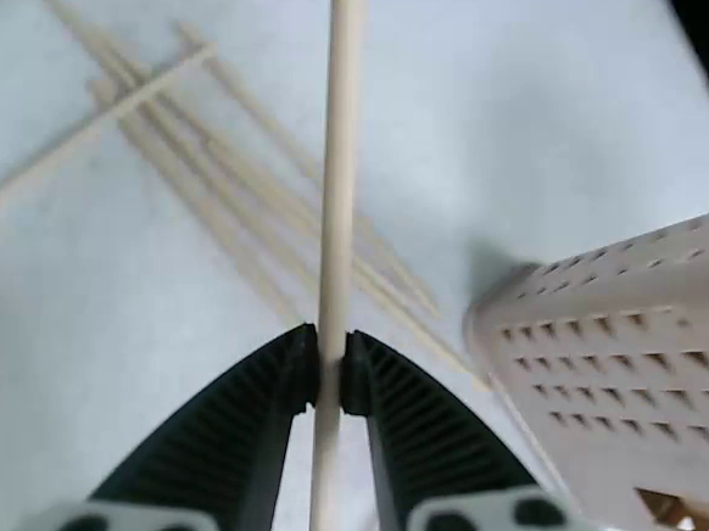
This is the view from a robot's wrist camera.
pixel (413,177) camera distance	11.2 inches
pixel (72,515) range from camera	2.9 inches
pixel (17,486)–pixel (244,314) distance	4.2 inches
Euclidean distance pixel (554,351) to pixel (660,467)	2.4 inches
